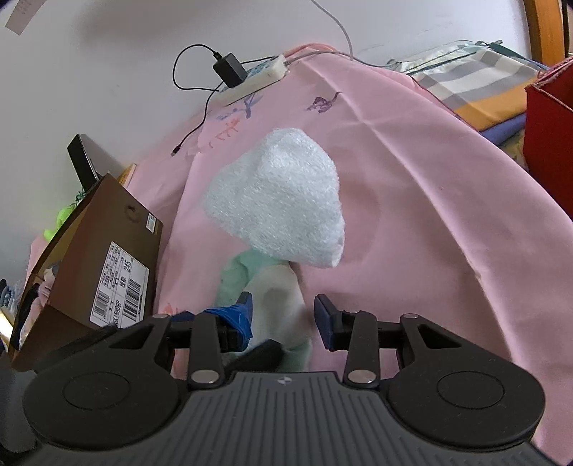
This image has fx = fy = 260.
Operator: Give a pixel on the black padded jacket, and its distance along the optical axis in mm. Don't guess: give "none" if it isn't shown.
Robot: none
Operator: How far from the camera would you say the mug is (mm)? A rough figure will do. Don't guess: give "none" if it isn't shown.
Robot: none
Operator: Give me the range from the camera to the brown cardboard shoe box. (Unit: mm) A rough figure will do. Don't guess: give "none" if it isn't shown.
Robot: 202 mm.
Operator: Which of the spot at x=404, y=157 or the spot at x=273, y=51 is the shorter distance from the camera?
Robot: The spot at x=404, y=157.
